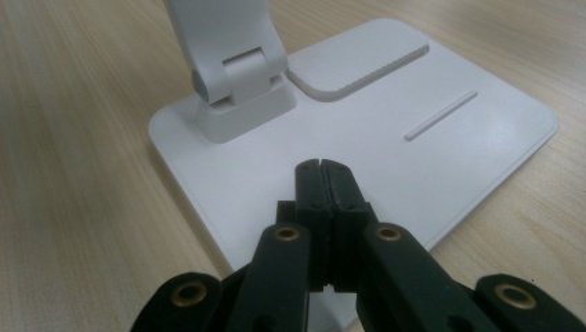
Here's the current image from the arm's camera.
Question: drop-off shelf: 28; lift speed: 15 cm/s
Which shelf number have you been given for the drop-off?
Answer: Shelf 28

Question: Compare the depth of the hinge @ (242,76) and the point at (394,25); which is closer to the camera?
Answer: The hinge @ (242,76).

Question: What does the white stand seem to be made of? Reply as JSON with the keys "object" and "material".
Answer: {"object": "white stand", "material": "plastic"}

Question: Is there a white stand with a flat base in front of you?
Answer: Yes, a white stand with a flat base is in front of you.

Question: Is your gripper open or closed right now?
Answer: It is closed.

